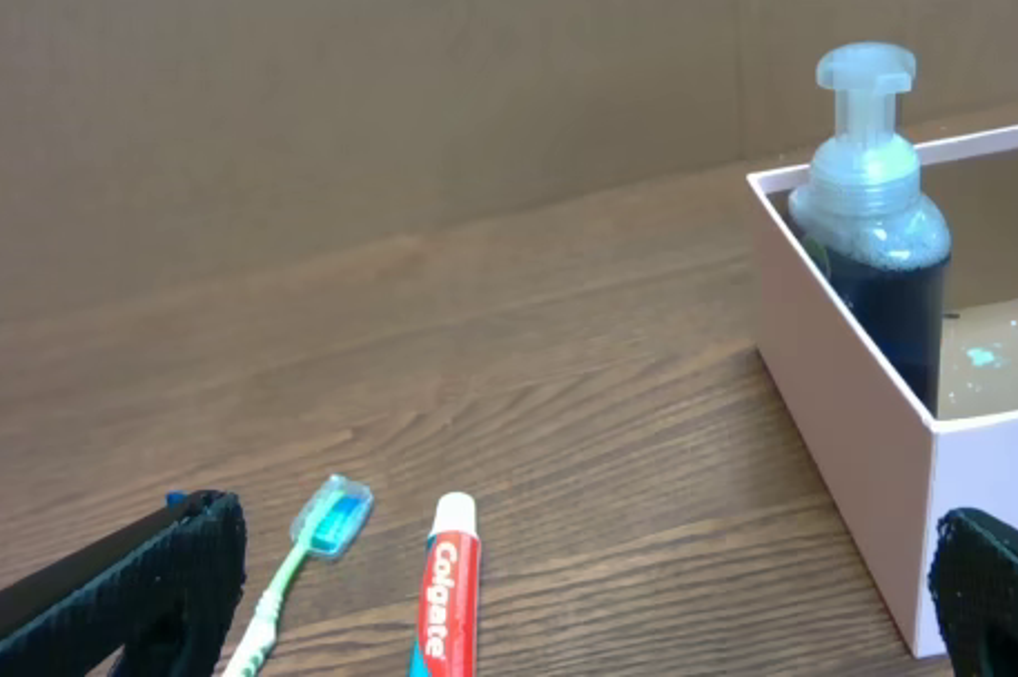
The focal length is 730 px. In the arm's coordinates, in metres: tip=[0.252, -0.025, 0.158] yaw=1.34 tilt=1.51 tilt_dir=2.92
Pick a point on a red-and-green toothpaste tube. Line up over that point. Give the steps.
Red-and-green toothpaste tube: at (446, 633)
Spot straight below the gripper: below the picture
Gap right in the picture ≈ -0.075 m
Gap up in the picture ≈ 0.095 m
Picture right, in the arm's axes = (cos(yaw), sin(yaw)) = (cos(1.34), sin(1.34)) = (0.229, 0.973)
Picture up, in the arm's axes = (-sin(yaw), cos(yaw)) = (-0.973, 0.229)
Move = gap right × picture right + gap up × picture up = -0.075 × (0.229, 0.973) + 0.095 × (-0.973, 0.229) = (-0.110, -0.051) m
New position = tip + move = (0.252, -0.025) + (-0.110, -0.051) = (0.142, -0.076) m
Distance to move = √((-0.110)² + (-0.051)²) = 0.121 m
Lined up to begin with (within 0.02 m)? 0.121 ≥ 0.02, so no
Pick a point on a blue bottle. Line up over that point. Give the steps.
Blue bottle: at (867, 221)
Spot straight below the gripper: below the picture
Gap right in the picture ≈ 0.099 m
Gap up in the picture ≈ 0.185 m
Picture right, in the arm's axes = (cos(yaw), sin(yaw)) = (cos(1.34), sin(1.34)) = (0.229, 0.973)
Picture up, in the arm's axes = (-sin(yaw), cos(yaw)) = (-0.973, 0.229)
Move = gap right × picture right + gap up × picture up = 0.099 × (0.229, 0.973) + 0.185 × (-0.973, 0.229) = (-0.157, 0.139) m
New position = tip + move = (0.252, -0.025) + (-0.157, 0.139) = (0.095, 0.114) m
Distance to move = √((-0.157)² + 0.139²) = 0.210 m
Lined up to begin with (within 0.02 m)? 0.210 ≥ 0.02, so no
